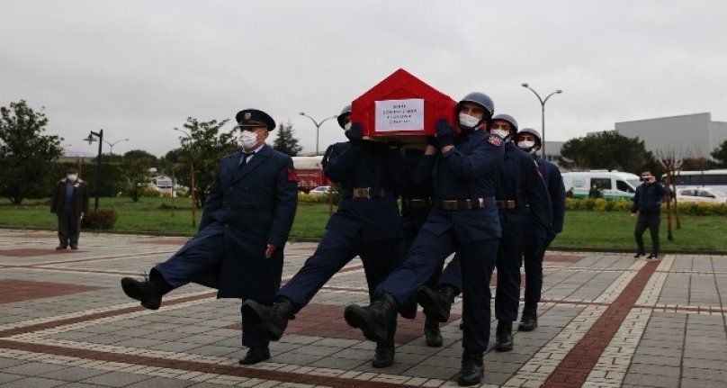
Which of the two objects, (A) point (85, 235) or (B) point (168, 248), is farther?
(A) point (85, 235)

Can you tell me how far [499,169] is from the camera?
646cm

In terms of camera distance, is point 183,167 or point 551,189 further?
point 183,167

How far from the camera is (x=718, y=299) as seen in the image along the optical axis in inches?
363

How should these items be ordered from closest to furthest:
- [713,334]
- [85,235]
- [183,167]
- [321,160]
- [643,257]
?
1. [321,160]
2. [713,334]
3. [643,257]
4. [85,235]
5. [183,167]

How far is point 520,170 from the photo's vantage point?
21.7 ft

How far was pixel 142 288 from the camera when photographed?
5039 mm

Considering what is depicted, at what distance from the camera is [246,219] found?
557 cm

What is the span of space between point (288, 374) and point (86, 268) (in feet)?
27.5

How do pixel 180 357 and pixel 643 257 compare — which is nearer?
pixel 180 357

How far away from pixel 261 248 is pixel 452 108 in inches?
67.8

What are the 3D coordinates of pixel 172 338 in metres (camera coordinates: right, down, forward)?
(-1.64, 1.25, 6.52)

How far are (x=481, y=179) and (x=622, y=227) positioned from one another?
2090 cm

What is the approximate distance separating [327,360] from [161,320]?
2.39 meters

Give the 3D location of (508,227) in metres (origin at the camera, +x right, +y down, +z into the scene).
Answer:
(1.20, 0.28, 6.27)

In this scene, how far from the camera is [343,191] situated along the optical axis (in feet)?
18.4

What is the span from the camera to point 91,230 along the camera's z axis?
24203mm

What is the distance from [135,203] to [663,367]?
45456mm

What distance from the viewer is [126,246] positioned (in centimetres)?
1827

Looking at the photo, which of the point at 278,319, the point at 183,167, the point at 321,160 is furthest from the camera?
the point at 183,167

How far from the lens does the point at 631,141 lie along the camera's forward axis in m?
78.2

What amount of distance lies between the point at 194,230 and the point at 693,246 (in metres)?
14.3

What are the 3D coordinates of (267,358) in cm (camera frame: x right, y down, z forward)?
(-73, 125, 577)
